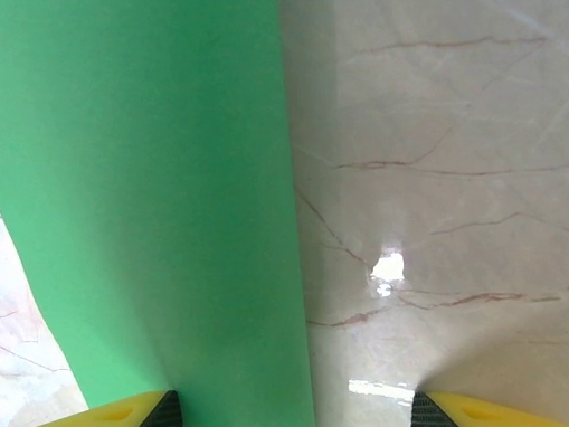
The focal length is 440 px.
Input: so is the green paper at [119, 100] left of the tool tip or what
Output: Yep
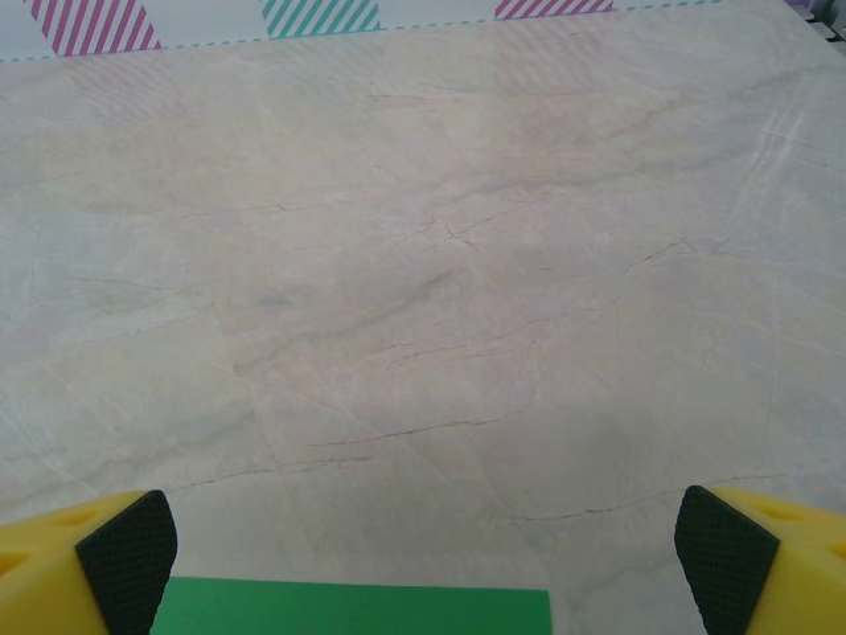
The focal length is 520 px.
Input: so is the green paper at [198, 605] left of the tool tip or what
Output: Yep
